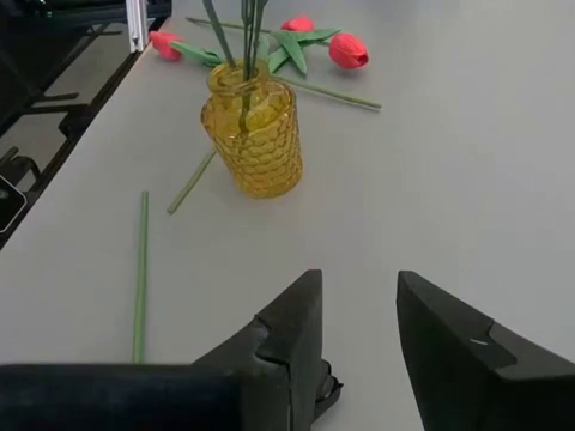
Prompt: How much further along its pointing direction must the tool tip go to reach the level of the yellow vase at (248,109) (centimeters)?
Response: About 19 cm.

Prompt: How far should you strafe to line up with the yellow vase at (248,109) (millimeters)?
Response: I'd say 66 mm to the left.

